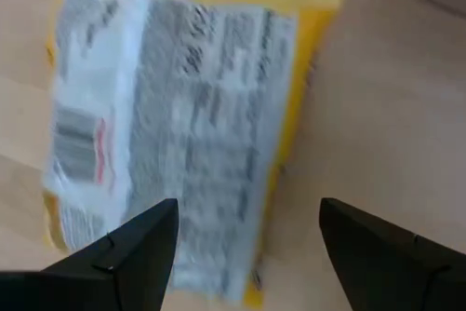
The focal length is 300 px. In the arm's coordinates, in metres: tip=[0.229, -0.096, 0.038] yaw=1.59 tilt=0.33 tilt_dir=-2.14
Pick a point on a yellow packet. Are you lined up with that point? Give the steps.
Yellow packet: at (180, 128)
Going straight down, the gripper lands at: (249, 206)
Offset right in the image ≈ -0.024 m
Offset up in the image ≈ 0.029 m
Image right, in the arm's axes = (cos(yaw), sin(yaw)) = (cos(1.59), sin(1.59)) = (-0.019, 1.000)
Image up, in the arm's axes = (-sin(yaw), cos(yaw)) = (-1.000, -0.019)
Move = offset right · image right + offset up · image up = -0.024 · (-0.019, 1.000) + 0.029 · (-1.000, -0.019) = (-0.029, -0.025) m
New position = tip + move = (0.229, -0.096) + (-0.029, -0.025) = (0.200, -0.121) m
Length of the move = √((-0.029)² + (-0.025)²) = 0.038 m
Lined up (within 0.02 m)? 0.038 ≥ 0.02, so no
